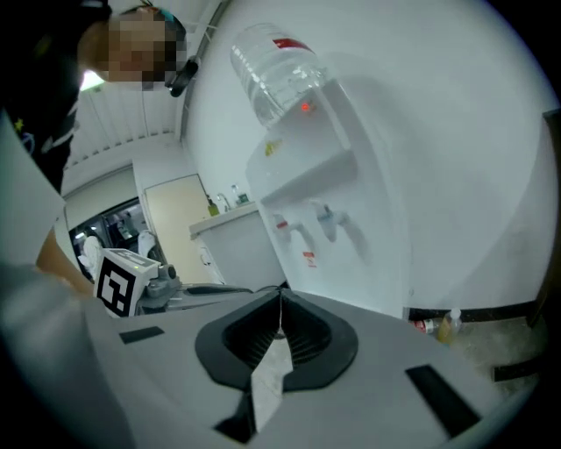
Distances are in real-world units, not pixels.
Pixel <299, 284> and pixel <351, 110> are 402 mm apart.
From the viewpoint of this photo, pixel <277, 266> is 917 mm away.
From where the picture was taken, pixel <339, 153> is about 150 mm away.
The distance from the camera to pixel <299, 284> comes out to 368 mm.
